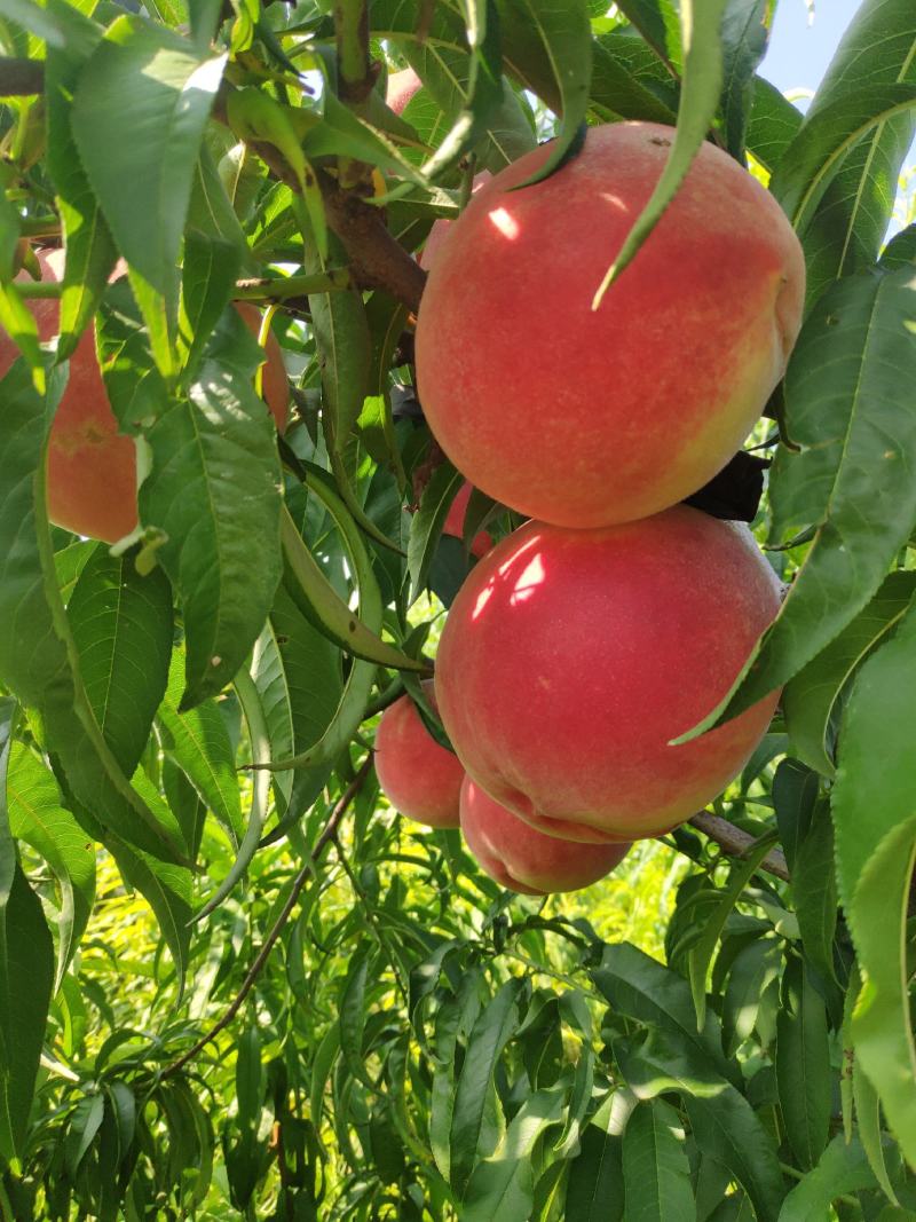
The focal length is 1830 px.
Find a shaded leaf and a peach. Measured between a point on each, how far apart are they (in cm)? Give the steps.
Shaded leaf: at (216, 518), depth ≈ 38.5 cm
Peach: at (618, 357), depth ≈ 38.7 cm
Offset in the image plane ≈ 9.1 cm
Depth offset = 38.7 − 38.5 = 0.2 cm
Total distance = √(offset in the image plane² + depth offset²) = √(9.1² + 0.2²) = 9.1 cm
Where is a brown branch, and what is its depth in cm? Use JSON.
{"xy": [278, 920], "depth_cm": 78.2}
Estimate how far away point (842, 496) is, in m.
0.364
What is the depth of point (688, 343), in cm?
38.8
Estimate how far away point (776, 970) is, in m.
0.644
